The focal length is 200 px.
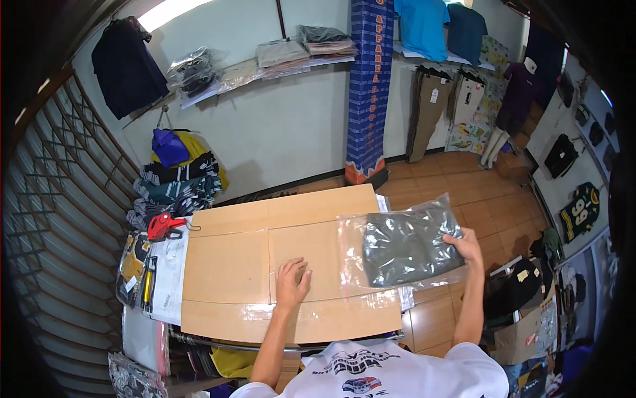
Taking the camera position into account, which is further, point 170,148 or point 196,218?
point 170,148

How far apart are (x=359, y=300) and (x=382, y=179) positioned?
1475 millimetres

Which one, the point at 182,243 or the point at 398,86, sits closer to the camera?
the point at 182,243

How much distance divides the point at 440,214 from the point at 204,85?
4.548ft

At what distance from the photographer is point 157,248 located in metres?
0.698

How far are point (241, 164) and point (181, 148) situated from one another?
2.049 feet

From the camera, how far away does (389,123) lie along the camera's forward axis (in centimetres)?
164.0

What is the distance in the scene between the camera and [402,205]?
154.7cm

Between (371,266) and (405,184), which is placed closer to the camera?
(371,266)

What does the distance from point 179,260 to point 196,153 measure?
98.8 cm

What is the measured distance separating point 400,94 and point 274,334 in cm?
189.3

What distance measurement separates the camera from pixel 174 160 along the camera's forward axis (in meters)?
1.143

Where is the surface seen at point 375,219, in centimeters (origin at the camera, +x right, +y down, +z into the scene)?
(19.5, 4.8, 62.7)

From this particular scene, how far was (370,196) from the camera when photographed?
699 millimetres

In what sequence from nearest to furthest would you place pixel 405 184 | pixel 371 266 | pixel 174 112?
pixel 371 266, pixel 174 112, pixel 405 184

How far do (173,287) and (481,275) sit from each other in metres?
1.011

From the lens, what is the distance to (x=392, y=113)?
5.197ft

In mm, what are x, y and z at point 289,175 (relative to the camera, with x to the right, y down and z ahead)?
(-236, -274, 1968)

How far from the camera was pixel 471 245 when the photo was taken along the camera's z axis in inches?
15.84

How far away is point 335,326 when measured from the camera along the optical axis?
1.643 feet

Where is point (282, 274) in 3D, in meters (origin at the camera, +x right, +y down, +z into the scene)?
(-0.093, 0.203, 0.560)

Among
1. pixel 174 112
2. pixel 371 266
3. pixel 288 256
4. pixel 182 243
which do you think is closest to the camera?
pixel 371 266

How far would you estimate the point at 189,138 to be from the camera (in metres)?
1.249
